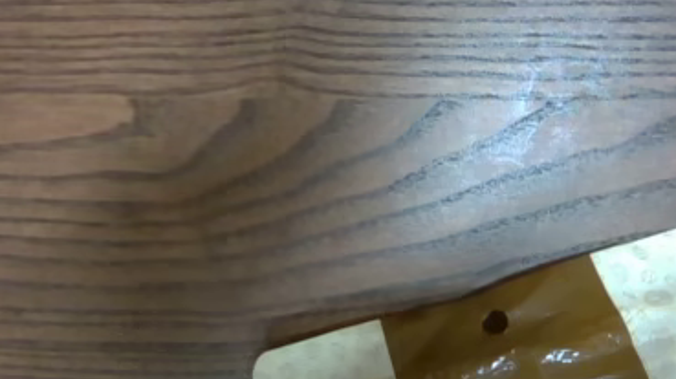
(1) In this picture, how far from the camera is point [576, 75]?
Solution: Roughly 18.4 cm from the viewpoint.
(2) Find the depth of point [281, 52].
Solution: It's 19.0 cm away.
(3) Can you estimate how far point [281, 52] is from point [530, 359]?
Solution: Estimated: 12.1 cm.
